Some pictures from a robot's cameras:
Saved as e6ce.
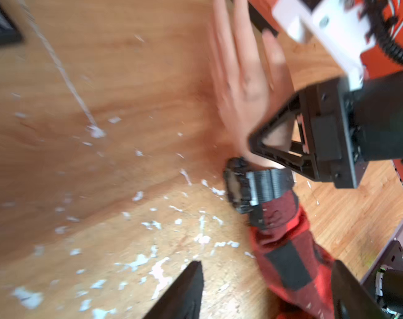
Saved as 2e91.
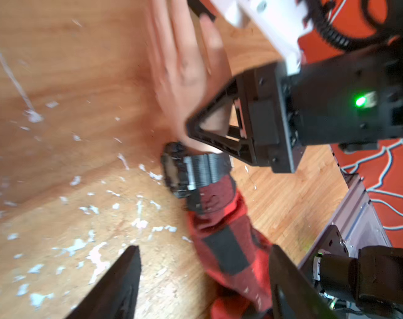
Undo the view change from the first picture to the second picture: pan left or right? left
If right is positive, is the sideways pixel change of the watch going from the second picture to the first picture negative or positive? positive
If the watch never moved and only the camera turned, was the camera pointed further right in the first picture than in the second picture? no
